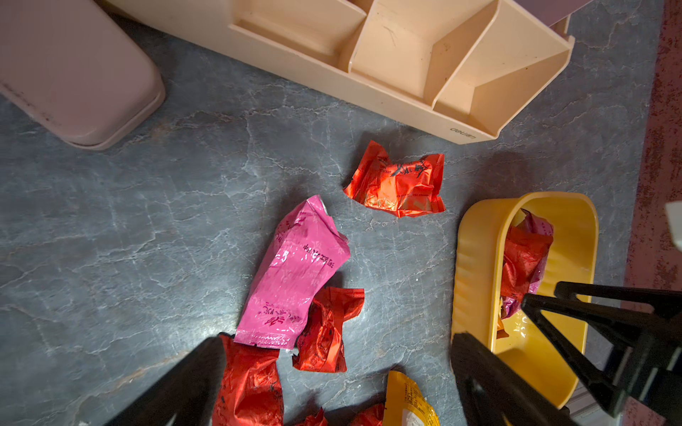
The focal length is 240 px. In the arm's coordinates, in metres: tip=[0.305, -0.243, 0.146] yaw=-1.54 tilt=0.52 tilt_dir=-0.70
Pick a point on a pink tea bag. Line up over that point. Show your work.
Pink tea bag: at (309, 250)
Where the gripper would land: (295, 273)
Gap right in the picture ≈ 0.009 m
Gap up in the picture ≈ 0.016 m
Picture right, in the arm's axes = (cos(yaw), sin(yaw)) = (cos(-1.54), sin(-1.54)) = (0.031, -1.000)
Picture up, in the arm's axes = (-sin(yaw), cos(yaw)) = (1.000, 0.031)
Move = gap right · picture right + gap up · picture up = 0.009 · (0.031, -1.000) + 0.016 · (1.000, 0.031) = (0.016, -0.009) m
Target = tip + move = (0.305, -0.243) + (0.016, -0.009) = (0.321, -0.252) m
Distance to move = √(0.016² + (-0.009)²) = 0.018 m
Already lined up (within 0.02 m)? 0.018 < 0.02, so yes
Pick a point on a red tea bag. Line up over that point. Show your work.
Red tea bag: at (337, 304)
Where the gripper would land: (295, 273)
Gap right in the picture ≈ 0.040 m
Gap up in the picture ≈ -0.037 m
Picture right, in the arm's axes = (cos(yaw), sin(yaw)) = (cos(-1.54), sin(-1.54)) = (0.031, -1.000)
Picture up, in the arm's axes = (-sin(yaw), cos(yaw)) = (1.000, 0.031)
Move = gap right · picture right + gap up · picture up = 0.040 · (0.031, -1.000) + (-0.037) · (1.000, 0.031) = (-0.036, -0.041) m
Target = tip + move = (0.305, -0.243) + (-0.036, -0.041) = (0.269, -0.284) m
Distance to move = √((-0.036)² + (-0.041)²) = 0.055 m
Already lined up (within 0.02 m)? 0.055 ≥ 0.02, so no
